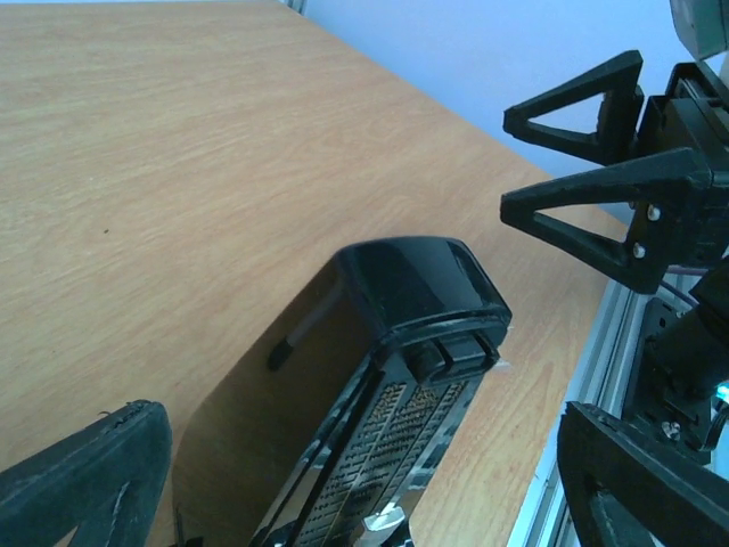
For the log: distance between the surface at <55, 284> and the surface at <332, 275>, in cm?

approx. 26.6 centimeters

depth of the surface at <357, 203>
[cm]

approx. 45.1 centimeters

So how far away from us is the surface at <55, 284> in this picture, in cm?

approx. 28.4 centimeters

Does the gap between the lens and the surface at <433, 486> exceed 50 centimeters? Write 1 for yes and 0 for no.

0

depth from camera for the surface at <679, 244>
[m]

approx. 0.187 meters

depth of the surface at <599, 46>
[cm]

approx. 58.4 centimeters

